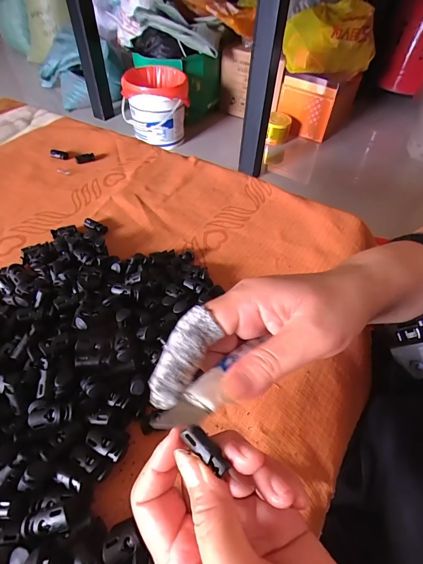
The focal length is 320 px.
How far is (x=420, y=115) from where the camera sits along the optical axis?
192.2cm

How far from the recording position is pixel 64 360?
0.23m

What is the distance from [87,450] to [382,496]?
24.5cm

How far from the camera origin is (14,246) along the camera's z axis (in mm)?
351

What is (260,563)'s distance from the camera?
12.5 centimetres

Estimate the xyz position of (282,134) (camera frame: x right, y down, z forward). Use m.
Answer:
(0.341, -0.707, 1.529)

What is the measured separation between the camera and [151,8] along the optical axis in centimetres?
134.2

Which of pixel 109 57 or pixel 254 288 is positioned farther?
pixel 109 57

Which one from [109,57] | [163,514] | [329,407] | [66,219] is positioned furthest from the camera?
[109,57]

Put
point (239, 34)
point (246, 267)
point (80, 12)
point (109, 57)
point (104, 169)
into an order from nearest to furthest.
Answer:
point (246, 267)
point (104, 169)
point (80, 12)
point (239, 34)
point (109, 57)

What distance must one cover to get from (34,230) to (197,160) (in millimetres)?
239

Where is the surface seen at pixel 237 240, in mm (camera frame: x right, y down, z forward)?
(31, -48, 370)

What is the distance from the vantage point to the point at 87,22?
1.25 meters

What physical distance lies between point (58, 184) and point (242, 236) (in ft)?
0.85

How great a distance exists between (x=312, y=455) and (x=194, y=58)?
1571 mm

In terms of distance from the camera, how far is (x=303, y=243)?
0.37 m

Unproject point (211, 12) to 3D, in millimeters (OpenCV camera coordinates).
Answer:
(-1, -1134, 1340)

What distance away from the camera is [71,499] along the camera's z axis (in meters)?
0.19

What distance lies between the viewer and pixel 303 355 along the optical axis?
161 millimetres

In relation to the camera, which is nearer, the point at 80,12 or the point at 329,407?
the point at 329,407

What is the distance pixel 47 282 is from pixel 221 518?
0.24 m

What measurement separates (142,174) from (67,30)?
1690mm

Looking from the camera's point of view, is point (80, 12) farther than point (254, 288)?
Yes
